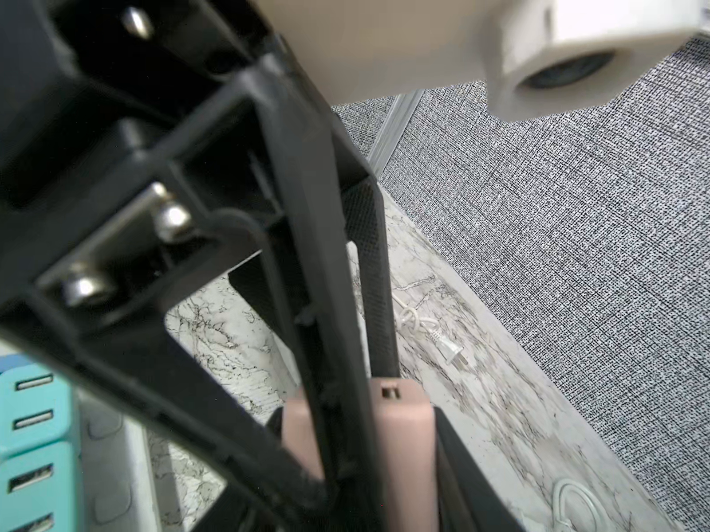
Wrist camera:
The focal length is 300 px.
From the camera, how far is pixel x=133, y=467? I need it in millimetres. 179 mm
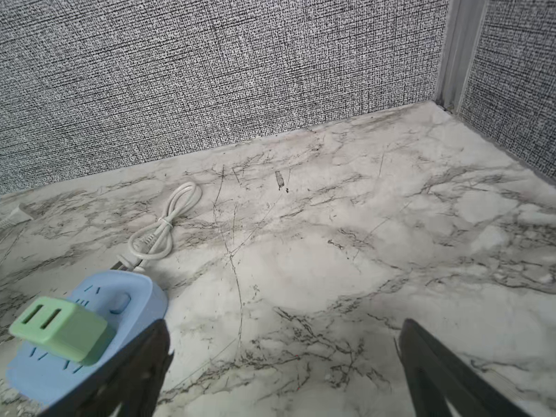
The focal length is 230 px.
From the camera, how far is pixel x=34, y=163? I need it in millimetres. 544 mm
